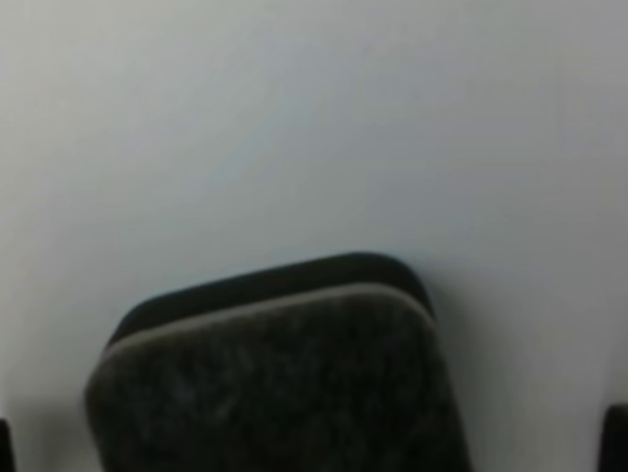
Query: Could you check if the dark slab at 284,416 is closer to the camera than 20cm? Format: JSON
Result: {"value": true}
Query: Depth estimate for the surface at 74,61, please. [centimetres] Format: JSON
Result: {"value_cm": 10.3}
Query: Work out how far the dark slab at 284,416 is from the surface at 141,349. [centimetres] Format: JSON
Result: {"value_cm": 2.0}
Query: What depth does the camera see the surface at 473,301 at (centimetres)? Format: JSON
Result: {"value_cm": 11.3}
Query: what is distance of the surface at 312,53 to the camera
[centimetres] Format: JSON
Result: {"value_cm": 10.2}
Query: If you stretched a string from the surface at 228,311 straight to the surface at 473,301, how long would it be (centimetres)? Format: JSON
Result: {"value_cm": 3.6}
Query: Tell me the distance from the viewpoint to the surface at 399,153. [centimetres] Format: JSON
Result: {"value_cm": 10.6}
